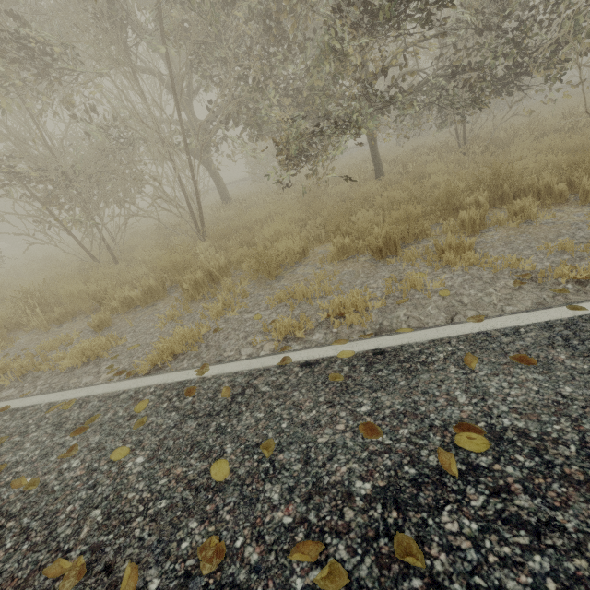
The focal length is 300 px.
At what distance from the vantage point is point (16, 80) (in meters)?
6.27

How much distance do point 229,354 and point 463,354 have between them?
219 centimetres

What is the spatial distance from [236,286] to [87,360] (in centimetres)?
233

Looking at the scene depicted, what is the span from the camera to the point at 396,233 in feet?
13.5

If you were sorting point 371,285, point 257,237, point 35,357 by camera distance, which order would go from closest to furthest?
point 371,285
point 35,357
point 257,237

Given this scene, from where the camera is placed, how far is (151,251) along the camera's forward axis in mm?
8211

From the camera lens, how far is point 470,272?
3.41m

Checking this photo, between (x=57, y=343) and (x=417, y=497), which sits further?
(x=57, y=343)

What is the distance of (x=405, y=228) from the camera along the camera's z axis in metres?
4.53

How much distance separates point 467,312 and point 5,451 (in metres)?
4.16

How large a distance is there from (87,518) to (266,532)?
111 cm

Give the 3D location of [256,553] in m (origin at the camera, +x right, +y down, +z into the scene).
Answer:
(-0.17, 1.15, 1.31)

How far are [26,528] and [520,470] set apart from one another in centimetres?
268

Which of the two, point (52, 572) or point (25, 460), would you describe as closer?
point (52, 572)

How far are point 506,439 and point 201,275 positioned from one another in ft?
14.8

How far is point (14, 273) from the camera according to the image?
12.6m

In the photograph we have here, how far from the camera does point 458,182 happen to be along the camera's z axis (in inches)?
210

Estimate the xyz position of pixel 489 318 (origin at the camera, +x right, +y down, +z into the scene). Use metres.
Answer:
(1.60, 0.19, 2.42)

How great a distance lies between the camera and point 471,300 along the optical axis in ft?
9.50

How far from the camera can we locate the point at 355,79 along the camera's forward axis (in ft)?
19.5

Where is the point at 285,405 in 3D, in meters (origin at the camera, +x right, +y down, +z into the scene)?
(-0.07, 0.78, 2.09)

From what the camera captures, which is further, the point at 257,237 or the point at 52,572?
the point at 257,237

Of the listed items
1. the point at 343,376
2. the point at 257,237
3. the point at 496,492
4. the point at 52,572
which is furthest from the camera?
the point at 257,237
